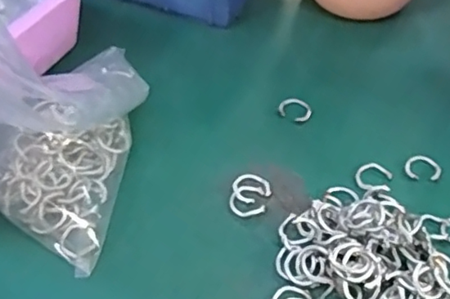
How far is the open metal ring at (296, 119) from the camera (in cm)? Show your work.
Edge pixels: (279, 103), (311, 116)
Physical span ≈ 2.7 cm
Apparent span = √((311 - 279)² + (116 - 103)²) = 35 px
Focal length ≈ 560 px
Depth = focal length × physical span / apparent span = 560 × 2.7 / 35 = 43.2 cm
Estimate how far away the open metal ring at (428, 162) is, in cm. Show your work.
Edge pixels: (403, 167), (441, 170)
Physical span ≈ 2.9 cm
Apparent span = √((441 - 403)² + (170 - 167)²) = 38 px
Depth = focal length × physical span / apparent span = 560 × 2.9 / 38 = 42.7 cm
